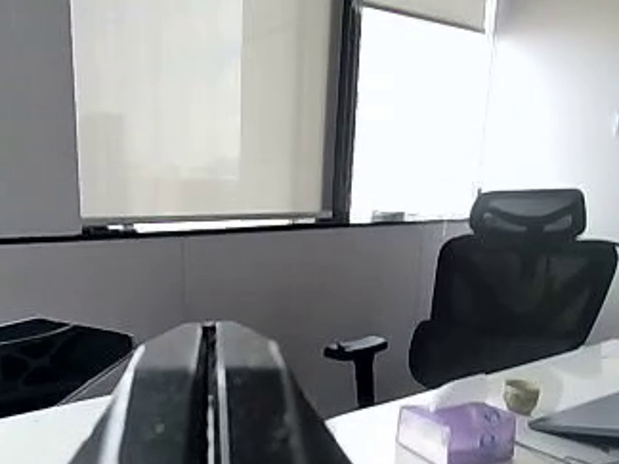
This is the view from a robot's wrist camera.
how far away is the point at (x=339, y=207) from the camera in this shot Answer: The estimated depth of the point at (x=339, y=207) from the camera is 217.0 cm.
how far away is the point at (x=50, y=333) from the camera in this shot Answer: The estimated depth of the point at (x=50, y=333) from the camera is 18.1 cm.
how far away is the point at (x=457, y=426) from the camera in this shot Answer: The estimated depth of the point at (x=457, y=426) from the camera is 76.0 cm.
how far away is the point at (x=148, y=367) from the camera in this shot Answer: The estimated depth of the point at (x=148, y=367) from the camera is 7.6 cm.
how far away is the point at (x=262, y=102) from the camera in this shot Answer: The estimated depth of the point at (x=262, y=102) from the camera is 196.4 cm.
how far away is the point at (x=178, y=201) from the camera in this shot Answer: The estimated depth of the point at (x=178, y=201) from the camera is 177.8 cm.
